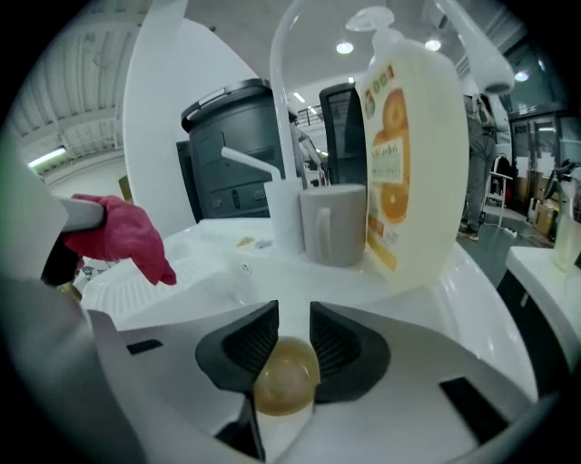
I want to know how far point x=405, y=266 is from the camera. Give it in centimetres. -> 10.3 centimetres
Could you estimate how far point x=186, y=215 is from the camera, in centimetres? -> 58.6 centimetres
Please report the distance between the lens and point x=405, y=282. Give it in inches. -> 4.3 inches
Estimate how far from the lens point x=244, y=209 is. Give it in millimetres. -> 602 millimetres
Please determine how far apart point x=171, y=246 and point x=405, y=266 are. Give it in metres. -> 0.549 metres
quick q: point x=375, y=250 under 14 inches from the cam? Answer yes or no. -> yes
